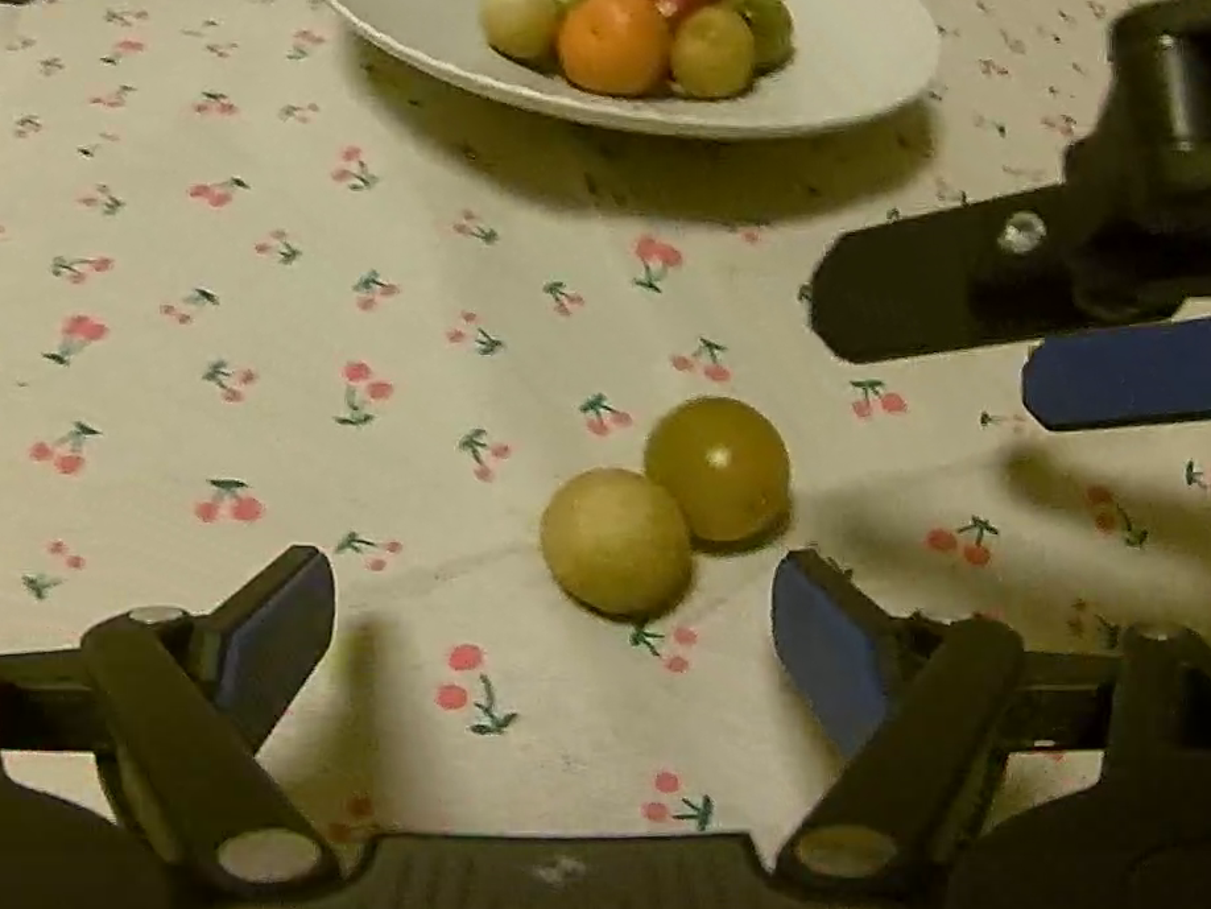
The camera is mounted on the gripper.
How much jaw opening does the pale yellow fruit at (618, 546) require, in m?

Roughly 0.027 meters.

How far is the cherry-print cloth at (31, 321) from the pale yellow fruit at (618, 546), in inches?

My estimate is 6.3 inches.

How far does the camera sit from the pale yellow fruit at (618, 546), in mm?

About 167 millimeters.

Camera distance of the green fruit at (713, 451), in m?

About 0.182 meters.

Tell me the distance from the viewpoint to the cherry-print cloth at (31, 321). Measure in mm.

Looks like 224 millimeters.

